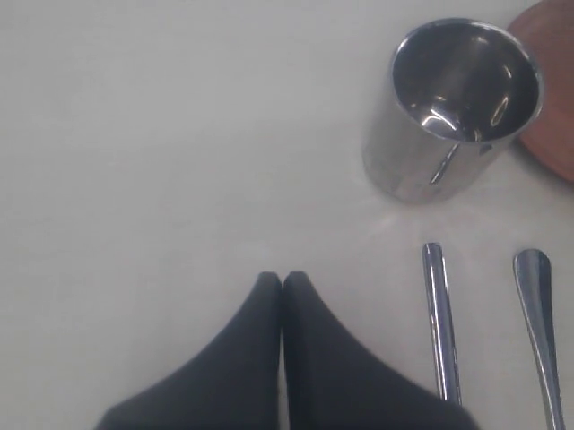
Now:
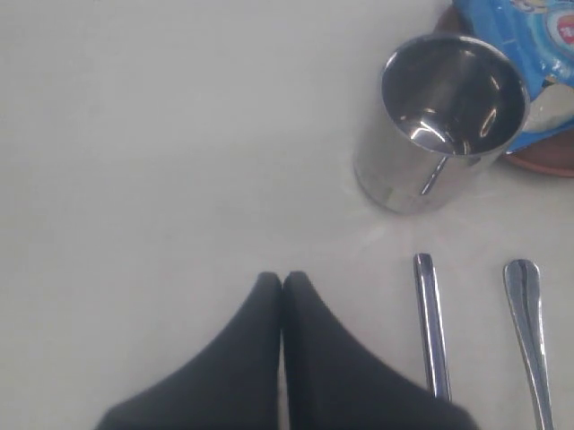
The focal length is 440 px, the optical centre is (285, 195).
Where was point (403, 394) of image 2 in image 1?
on the gripper
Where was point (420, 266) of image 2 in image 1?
[429, 256]
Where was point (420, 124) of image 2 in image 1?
[430, 113]
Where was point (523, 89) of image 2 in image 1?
[537, 75]
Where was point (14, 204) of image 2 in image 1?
[25, 193]
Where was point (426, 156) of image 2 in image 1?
[436, 143]
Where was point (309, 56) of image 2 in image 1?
[318, 45]
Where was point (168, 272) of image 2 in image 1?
[176, 261]
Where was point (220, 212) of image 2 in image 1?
[228, 201]
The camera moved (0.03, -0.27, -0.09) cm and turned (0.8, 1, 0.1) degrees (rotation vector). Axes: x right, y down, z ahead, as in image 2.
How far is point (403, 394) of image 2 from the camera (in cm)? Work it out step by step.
In image 1: it moves with the camera, so can't triangulate
Depth by eye ≈ 6.2 cm
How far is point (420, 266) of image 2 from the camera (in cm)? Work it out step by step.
In image 1: (429, 256)
Lens distortion: small
Corrected for the turn = (429, 256) rotated by (-0.8, -1, -0.1) degrees = (421, 262)
Disparity in y = 262 − 266 = -4 px, too small to triangulate
Depth by eye ≈ 26.0 cm
